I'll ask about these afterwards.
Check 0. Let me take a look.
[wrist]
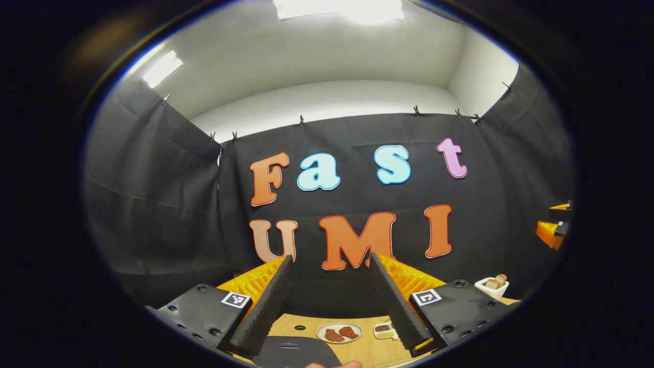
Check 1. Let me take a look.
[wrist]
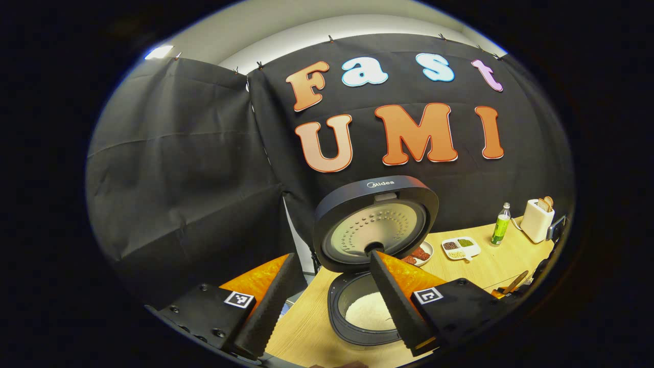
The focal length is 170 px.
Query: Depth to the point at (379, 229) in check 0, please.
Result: 70.2 cm
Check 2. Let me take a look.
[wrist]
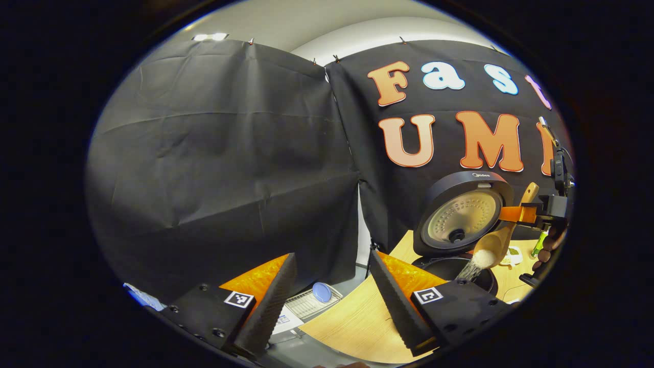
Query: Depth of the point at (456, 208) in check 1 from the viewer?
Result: 60.9 cm
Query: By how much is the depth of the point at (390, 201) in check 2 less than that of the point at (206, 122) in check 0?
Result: 73.3 cm
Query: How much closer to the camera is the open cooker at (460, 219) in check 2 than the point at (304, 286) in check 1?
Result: 100.6 cm
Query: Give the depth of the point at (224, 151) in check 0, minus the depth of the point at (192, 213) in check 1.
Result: 63.0 cm
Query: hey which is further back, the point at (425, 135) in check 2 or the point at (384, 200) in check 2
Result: The point at (384, 200) in check 2
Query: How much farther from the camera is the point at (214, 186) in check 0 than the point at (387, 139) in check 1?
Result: 31.4 cm
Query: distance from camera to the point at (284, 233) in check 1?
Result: 107.2 cm
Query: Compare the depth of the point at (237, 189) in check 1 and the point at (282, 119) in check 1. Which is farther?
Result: The point at (282, 119) in check 1
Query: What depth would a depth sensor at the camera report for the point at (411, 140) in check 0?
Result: 85.3 cm
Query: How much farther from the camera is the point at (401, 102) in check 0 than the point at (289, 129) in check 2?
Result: 112.4 cm
